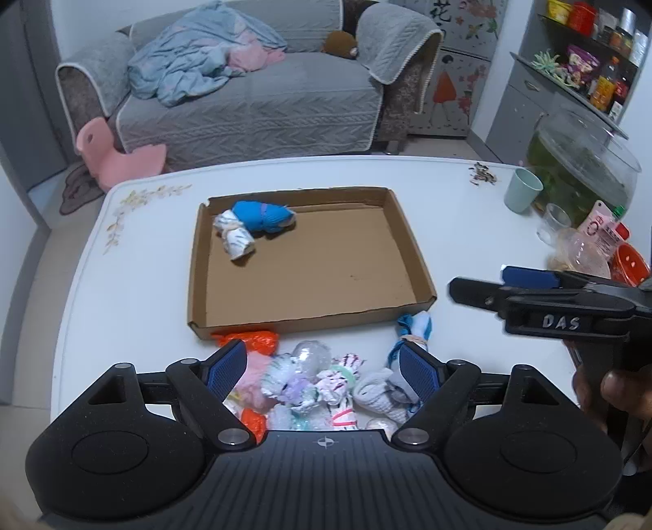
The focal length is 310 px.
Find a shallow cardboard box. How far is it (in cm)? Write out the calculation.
Location: (349, 263)
Edges: (190, 270), (419, 249)
Size in the image = √((419 − 190)² + (270 − 249)²) = 230 px
Real size ≈ 31.4 cm
Distance from the camera = focal length × real size / size in the image = 310 × 31.4 / 230 = 42.3 cm
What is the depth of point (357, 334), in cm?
38.9
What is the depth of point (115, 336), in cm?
36.5
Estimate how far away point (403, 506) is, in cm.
4.2
